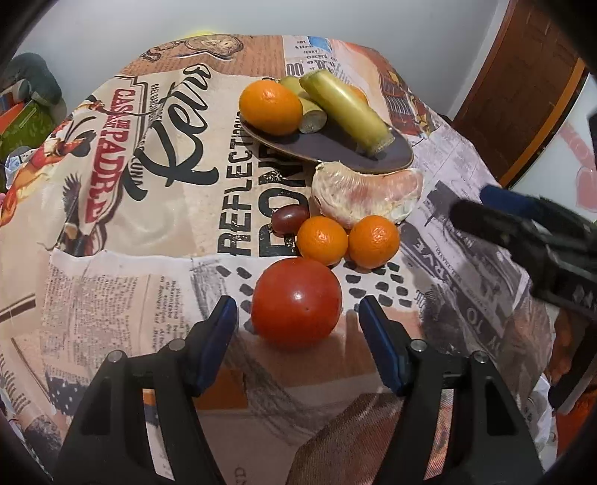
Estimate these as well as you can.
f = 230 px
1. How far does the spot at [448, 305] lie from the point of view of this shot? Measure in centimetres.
Roughly 14.9 cm
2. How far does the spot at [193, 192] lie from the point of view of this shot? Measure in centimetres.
Roughly 16.9 cm
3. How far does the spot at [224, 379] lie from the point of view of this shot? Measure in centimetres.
Roughly 10.2 cm
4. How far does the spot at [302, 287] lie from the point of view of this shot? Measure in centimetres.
Roughly 10.3 cm
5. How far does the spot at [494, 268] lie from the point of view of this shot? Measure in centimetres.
Roughly 18.2 cm
